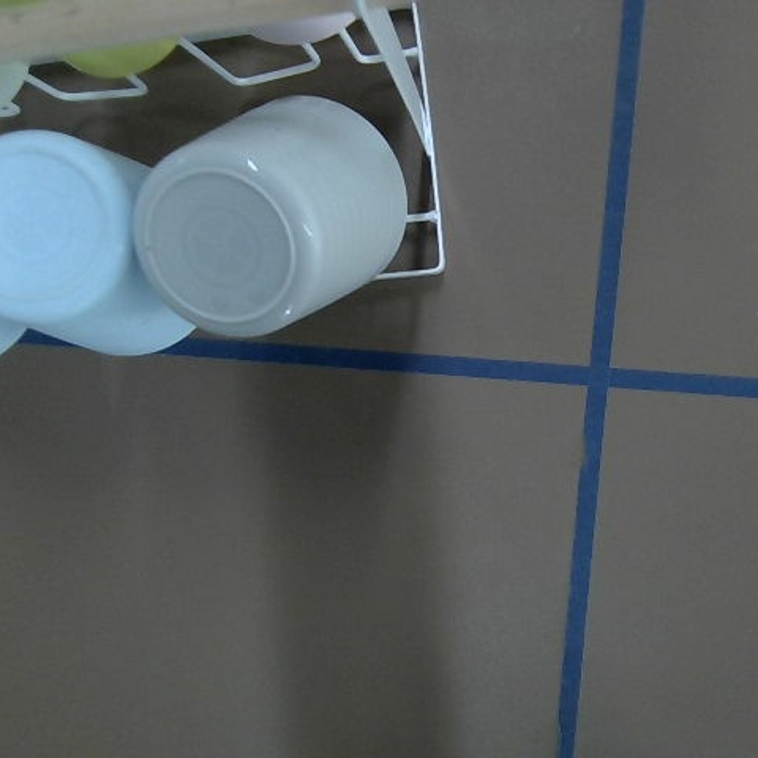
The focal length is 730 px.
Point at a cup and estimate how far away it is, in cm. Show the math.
Position in the image: (273, 213)
Edge pixels: (226, 126), (317, 308)
Span in pixels = sqrt((317 - 226)^2 + (308 - 126)^2) = 203 px
Physical span: about 6.0 cm
Depth = focal length * physical span / span in pixels = 730 * 6.0 / 203 = 21.6 cm
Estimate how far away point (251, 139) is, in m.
0.209
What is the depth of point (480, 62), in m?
0.354
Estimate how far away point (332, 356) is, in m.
0.370
